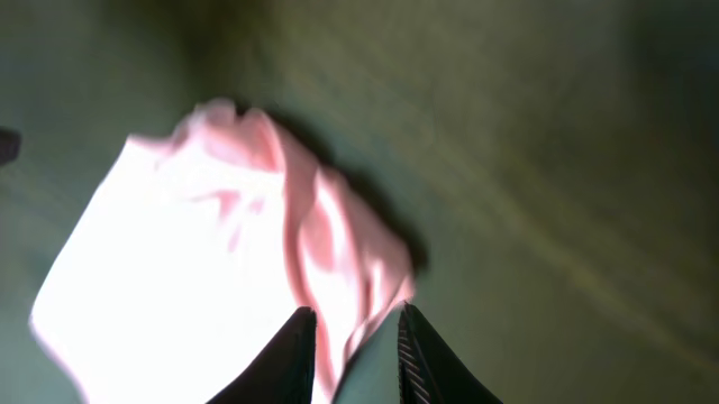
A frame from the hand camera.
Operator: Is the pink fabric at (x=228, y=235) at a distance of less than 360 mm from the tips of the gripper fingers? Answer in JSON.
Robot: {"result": true}
